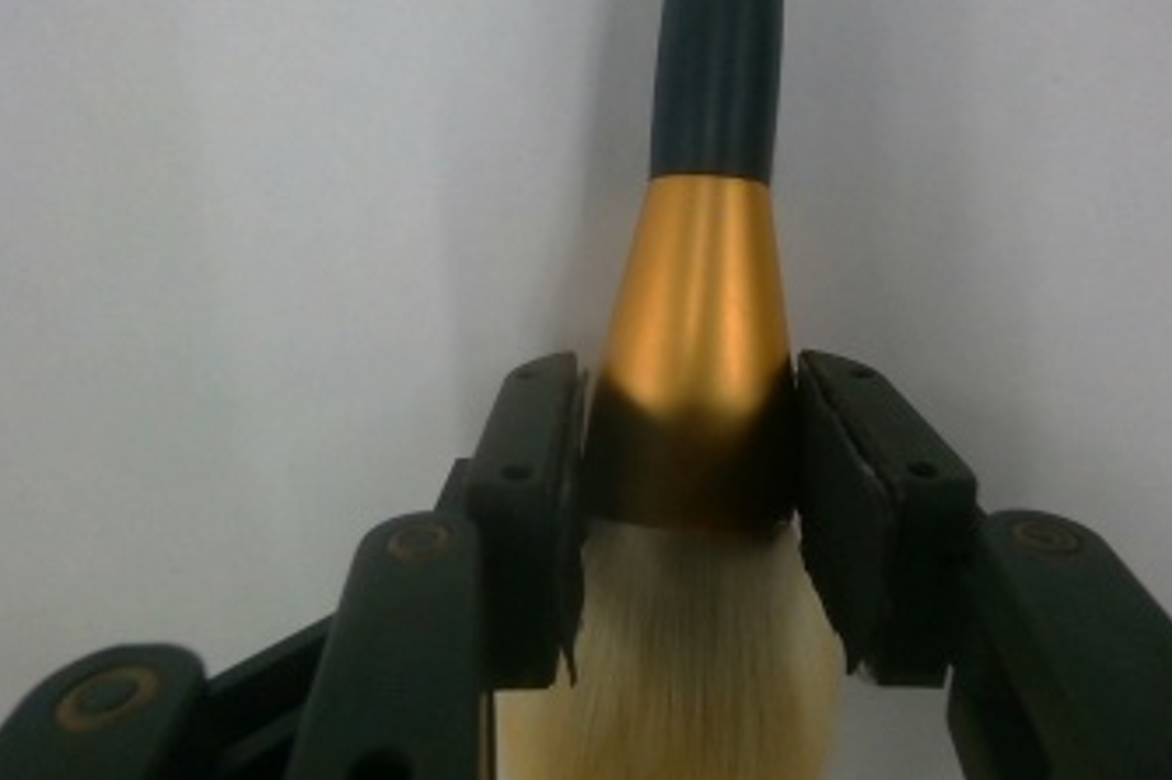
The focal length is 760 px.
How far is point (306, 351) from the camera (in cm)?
11.4
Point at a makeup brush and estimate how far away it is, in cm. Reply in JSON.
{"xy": [701, 701], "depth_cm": 8.0}
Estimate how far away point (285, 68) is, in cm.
11.0
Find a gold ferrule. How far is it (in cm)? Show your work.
Location: (690, 438)
Endpoints: (685, 525), (702, 176)
Span in the image = √((702 - 685)² + (525 - 176)²) = 349 px
Physical span ≈ 3.8 cm
Depth = focal length · physical span / span in the image = 760 · 3.8 / 349 = 8.3 cm
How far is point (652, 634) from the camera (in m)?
0.08
